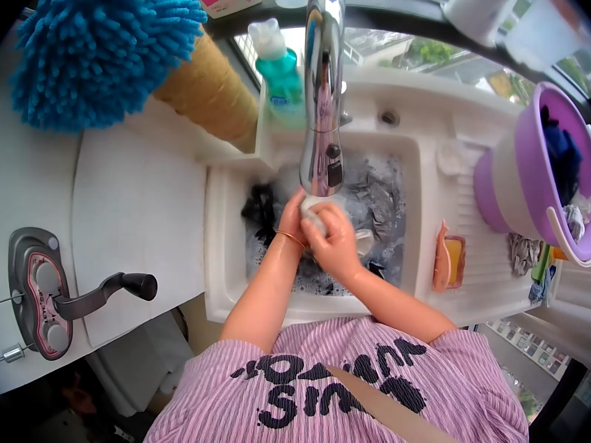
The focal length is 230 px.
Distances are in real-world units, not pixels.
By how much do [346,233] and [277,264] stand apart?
148 millimetres

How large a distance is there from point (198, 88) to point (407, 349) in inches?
18.06

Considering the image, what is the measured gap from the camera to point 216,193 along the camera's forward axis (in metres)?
0.524

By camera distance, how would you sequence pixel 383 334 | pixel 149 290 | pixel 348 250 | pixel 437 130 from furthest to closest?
1. pixel 437 130
2. pixel 348 250
3. pixel 383 334
4. pixel 149 290

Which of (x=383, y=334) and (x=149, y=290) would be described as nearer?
(x=149, y=290)

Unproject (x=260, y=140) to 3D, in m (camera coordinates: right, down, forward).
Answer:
(-0.073, -0.167, 0.446)

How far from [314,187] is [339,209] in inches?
6.10

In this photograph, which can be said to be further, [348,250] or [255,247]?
[255,247]

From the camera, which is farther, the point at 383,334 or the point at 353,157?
the point at 353,157

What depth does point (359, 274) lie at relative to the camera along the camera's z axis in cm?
36.4

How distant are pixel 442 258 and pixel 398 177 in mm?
241

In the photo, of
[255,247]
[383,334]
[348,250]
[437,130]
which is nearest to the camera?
[383,334]

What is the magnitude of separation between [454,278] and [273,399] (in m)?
0.477

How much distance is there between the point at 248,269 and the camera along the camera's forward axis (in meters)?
0.616

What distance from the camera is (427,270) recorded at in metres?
0.459

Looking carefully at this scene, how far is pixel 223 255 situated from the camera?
0.523 meters

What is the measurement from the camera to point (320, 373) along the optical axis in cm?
22.2

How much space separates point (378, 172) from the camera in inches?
21.55

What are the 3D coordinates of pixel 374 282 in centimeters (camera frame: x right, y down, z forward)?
(13.3, 10.3, 35.7)

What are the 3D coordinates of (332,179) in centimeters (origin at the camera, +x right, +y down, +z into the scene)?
(3.7, -4.2, 22.3)

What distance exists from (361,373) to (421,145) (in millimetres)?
482

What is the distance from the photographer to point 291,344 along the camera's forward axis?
398mm

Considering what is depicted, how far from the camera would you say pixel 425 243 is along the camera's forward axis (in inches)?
18.09
